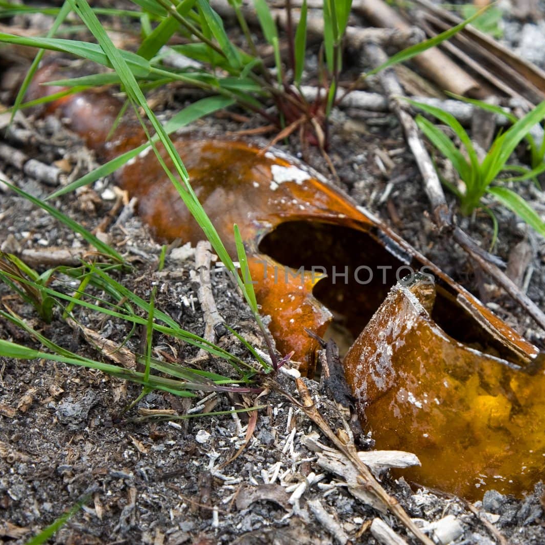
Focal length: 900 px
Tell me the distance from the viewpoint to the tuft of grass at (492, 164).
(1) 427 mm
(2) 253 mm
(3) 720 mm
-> (2) 253 mm
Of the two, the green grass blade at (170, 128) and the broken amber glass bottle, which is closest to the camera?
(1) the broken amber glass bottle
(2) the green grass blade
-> (1) the broken amber glass bottle
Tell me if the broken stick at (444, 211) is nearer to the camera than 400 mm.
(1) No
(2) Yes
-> (2) Yes
